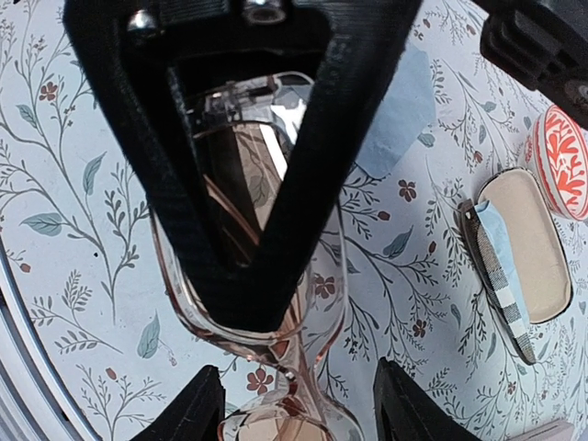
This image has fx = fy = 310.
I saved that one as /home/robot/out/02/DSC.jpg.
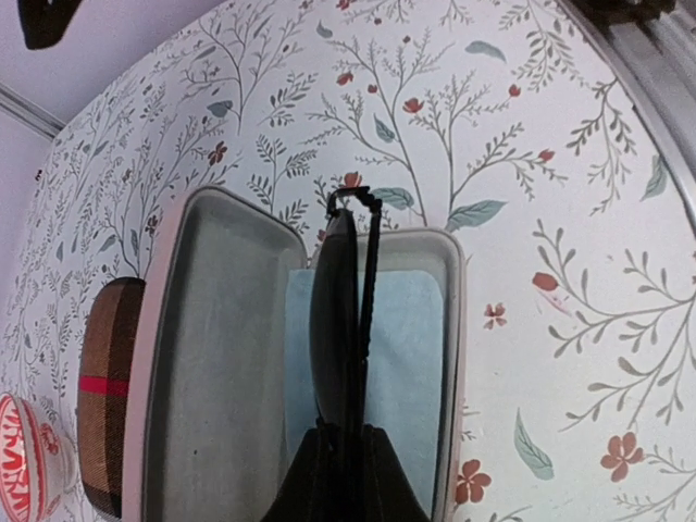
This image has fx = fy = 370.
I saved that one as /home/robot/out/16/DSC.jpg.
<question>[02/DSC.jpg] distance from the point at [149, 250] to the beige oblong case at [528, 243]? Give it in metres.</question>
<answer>0.299 m</answer>
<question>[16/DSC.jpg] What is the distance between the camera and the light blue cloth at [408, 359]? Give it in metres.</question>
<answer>0.150 m</answer>
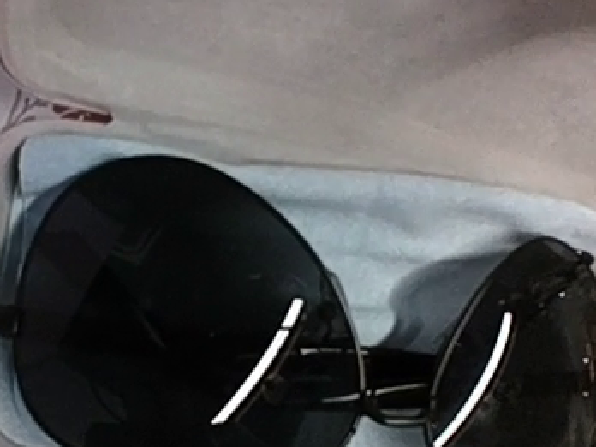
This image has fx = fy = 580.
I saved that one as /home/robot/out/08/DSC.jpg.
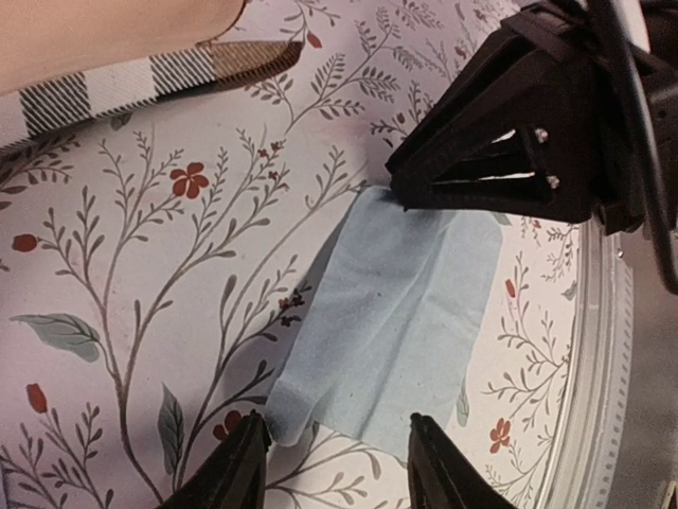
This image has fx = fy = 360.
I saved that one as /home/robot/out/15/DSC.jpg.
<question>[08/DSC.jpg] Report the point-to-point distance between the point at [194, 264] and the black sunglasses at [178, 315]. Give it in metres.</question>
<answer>0.009 m</answer>
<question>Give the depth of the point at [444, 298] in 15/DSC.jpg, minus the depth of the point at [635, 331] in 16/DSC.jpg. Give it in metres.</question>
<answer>0.044 m</answer>
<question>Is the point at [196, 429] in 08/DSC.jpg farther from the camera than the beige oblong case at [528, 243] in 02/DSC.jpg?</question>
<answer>no</answer>
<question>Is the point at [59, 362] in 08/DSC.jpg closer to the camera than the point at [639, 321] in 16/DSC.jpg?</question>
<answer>yes</answer>
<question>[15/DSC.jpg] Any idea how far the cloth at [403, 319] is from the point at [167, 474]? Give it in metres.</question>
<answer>0.106 m</answer>
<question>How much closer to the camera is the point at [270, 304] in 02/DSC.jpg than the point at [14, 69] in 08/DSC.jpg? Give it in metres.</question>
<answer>0.033 m</answer>
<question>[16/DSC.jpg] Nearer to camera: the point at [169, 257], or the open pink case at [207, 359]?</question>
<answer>the point at [169, 257]</answer>
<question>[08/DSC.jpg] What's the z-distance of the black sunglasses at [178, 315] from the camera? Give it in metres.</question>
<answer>0.090 m</answer>
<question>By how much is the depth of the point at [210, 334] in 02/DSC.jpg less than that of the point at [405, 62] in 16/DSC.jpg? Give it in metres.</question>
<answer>0.135 m</answer>
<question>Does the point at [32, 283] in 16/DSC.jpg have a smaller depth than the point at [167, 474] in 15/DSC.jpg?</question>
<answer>no</answer>
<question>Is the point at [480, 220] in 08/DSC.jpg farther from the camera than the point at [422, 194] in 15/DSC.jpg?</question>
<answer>no</answer>
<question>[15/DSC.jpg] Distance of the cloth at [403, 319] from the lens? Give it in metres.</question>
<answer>0.145 m</answer>
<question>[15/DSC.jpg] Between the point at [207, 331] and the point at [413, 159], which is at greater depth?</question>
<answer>the point at [413, 159]</answer>
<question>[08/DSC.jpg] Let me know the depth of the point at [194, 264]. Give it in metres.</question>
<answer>0.094 m</answer>
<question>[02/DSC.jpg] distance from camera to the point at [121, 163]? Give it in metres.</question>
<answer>0.172 m</answer>
